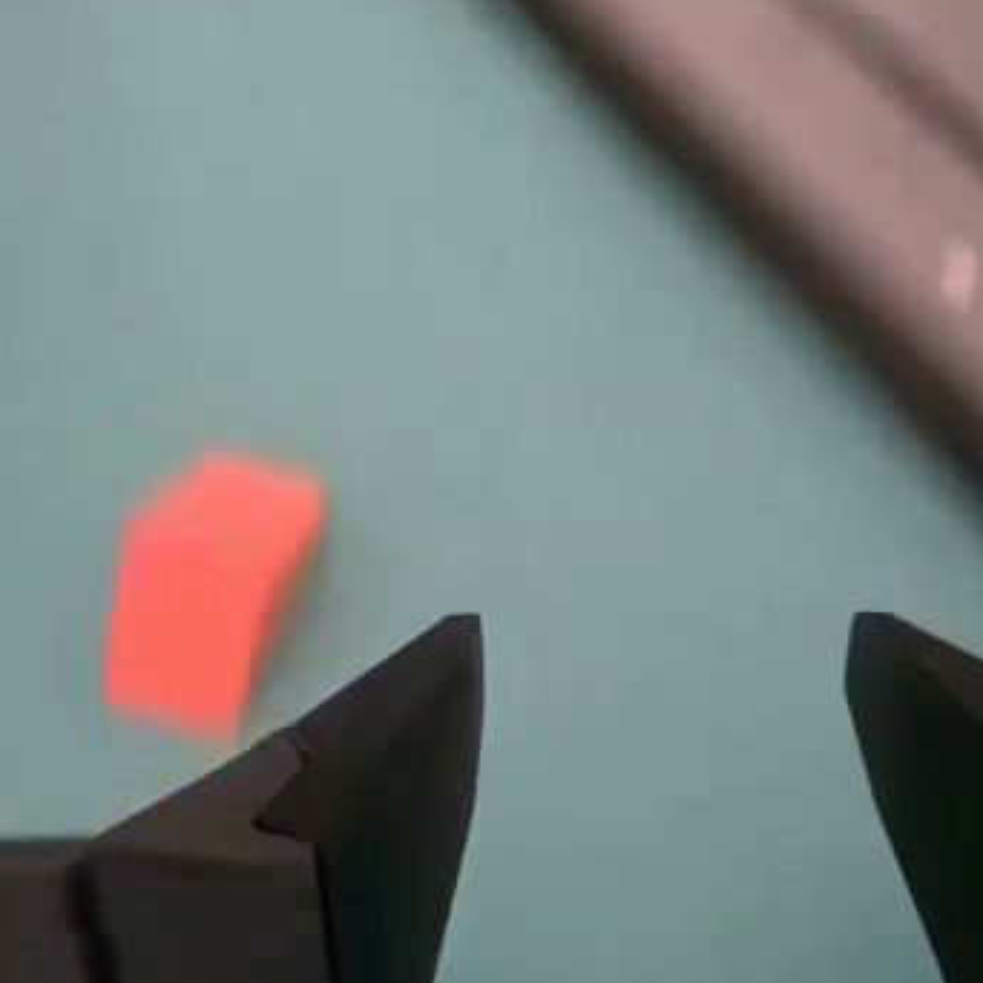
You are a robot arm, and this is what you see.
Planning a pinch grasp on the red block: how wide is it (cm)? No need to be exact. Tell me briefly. To fit around the red block, the fingers should spread 3 cm.
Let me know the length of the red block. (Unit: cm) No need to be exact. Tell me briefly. The object referred to as the red block is roughly 6 cm long.
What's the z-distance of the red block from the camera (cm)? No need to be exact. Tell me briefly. The distance between the lens and the red block is 19 cm.
